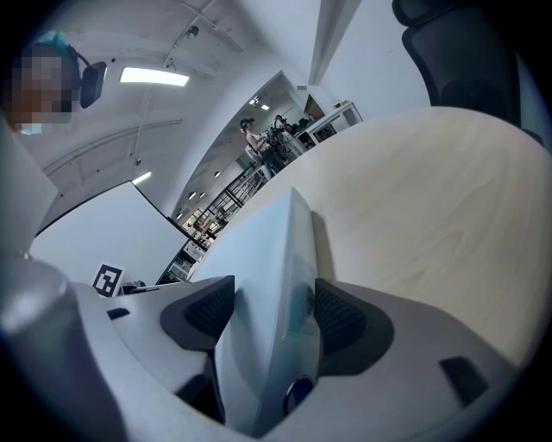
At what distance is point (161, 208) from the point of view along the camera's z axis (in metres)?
5.29

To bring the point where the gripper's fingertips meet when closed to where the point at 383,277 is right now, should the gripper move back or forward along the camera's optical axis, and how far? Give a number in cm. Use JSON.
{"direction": "back", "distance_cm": 1.9}

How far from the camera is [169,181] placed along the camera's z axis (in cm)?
423.0

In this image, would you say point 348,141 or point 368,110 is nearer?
point 348,141

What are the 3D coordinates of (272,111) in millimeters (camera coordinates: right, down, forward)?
(37, -4690, 4877)

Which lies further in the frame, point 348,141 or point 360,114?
point 360,114

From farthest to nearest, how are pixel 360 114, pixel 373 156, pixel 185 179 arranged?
1. pixel 185 179
2. pixel 360 114
3. pixel 373 156

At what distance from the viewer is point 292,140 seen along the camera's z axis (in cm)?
318.0

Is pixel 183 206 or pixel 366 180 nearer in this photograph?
pixel 366 180

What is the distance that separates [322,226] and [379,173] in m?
0.13

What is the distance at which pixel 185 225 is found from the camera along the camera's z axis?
16.777 feet

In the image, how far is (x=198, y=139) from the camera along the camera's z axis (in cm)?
313.0

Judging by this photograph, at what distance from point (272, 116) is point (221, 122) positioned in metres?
3.33

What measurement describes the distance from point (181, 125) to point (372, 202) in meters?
4.75

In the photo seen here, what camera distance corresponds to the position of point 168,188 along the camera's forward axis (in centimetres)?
447.3

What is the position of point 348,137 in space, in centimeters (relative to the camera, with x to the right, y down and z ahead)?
(26.9, -28.0, 37.8)

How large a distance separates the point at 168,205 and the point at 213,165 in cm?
291.1

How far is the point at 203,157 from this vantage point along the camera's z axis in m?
3.55

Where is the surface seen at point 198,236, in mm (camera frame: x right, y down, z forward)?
(-1292, 345, 2115)

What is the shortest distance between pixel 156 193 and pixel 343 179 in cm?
706.4

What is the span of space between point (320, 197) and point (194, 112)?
430.5 centimetres

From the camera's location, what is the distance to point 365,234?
130 mm

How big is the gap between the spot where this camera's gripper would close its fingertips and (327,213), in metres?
0.15

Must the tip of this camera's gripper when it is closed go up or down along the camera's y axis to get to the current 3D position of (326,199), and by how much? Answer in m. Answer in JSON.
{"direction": "up", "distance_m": 0.086}

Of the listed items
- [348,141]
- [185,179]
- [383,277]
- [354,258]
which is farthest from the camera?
[185,179]

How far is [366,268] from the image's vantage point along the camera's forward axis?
105 millimetres

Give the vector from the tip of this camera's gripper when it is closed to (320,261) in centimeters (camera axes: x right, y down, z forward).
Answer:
(6.6, 0.1, 4.4)
